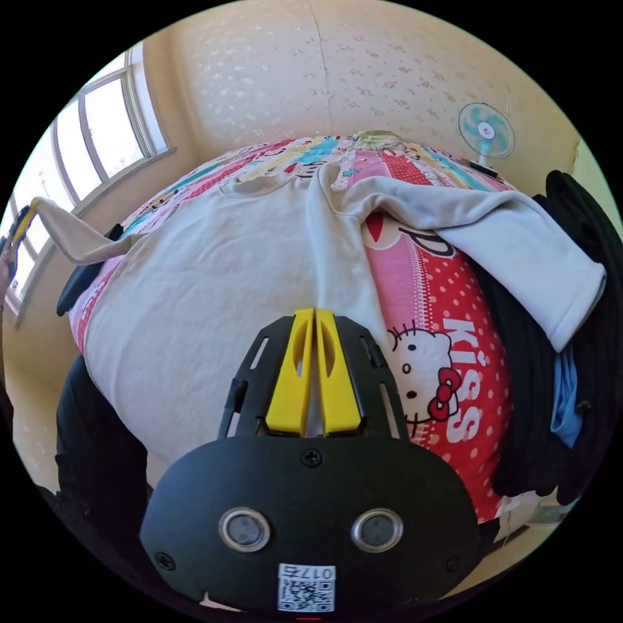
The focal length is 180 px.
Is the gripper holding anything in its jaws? The jaws are closed above the pale garment, and nothing can clearly be seen held between them.
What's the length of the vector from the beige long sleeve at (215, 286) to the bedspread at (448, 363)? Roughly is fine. Approx. 280mm.
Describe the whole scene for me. A pale long-sleeved top is spread out on a bed with a colorful patterned cover, and a black gripper is in the foreground. Dark clothing lies along the right side, and a fan stands near the far wall. Bright windows are on the left, and the walls have a light patterned covering.
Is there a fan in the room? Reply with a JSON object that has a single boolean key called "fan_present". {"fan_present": true}
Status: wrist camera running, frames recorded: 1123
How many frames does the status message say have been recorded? The status message says 1123 frames have been recorded.
